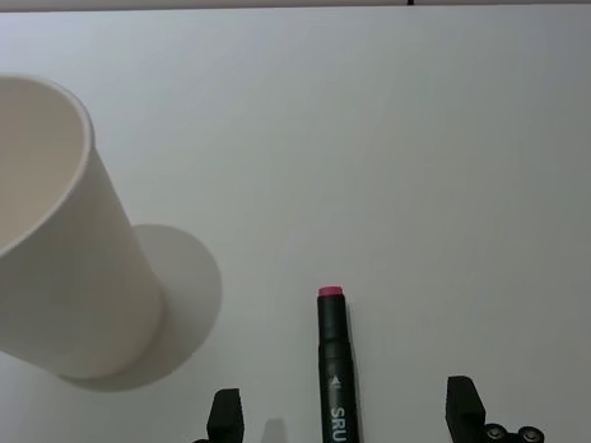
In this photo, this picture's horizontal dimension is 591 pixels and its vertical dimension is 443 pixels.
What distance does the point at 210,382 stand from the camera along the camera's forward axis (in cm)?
23.7

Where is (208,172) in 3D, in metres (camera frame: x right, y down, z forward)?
(-0.052, -0.029, 0.307)

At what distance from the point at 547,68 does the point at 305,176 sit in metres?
0.18

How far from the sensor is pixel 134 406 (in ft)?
0.77

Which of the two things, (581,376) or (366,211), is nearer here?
(581,376)

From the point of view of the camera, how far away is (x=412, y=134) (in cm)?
30.8

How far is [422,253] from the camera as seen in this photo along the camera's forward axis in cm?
26.2

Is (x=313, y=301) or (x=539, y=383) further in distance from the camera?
(x=313, y=301)

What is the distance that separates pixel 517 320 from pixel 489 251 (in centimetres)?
4.0

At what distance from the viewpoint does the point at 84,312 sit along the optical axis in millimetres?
192

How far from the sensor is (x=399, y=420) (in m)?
0.22

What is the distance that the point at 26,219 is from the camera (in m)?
0.23

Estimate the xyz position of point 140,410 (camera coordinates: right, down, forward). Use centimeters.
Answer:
(-7.2, 8.8, 23.4)

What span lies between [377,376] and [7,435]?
0.17 m

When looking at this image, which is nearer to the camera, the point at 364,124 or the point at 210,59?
the point at 364,124

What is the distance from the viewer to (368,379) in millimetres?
229

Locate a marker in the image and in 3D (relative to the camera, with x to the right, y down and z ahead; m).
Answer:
(336,423), at (0.017, 0.084, 0.204)

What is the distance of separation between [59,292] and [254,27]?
0.878ft
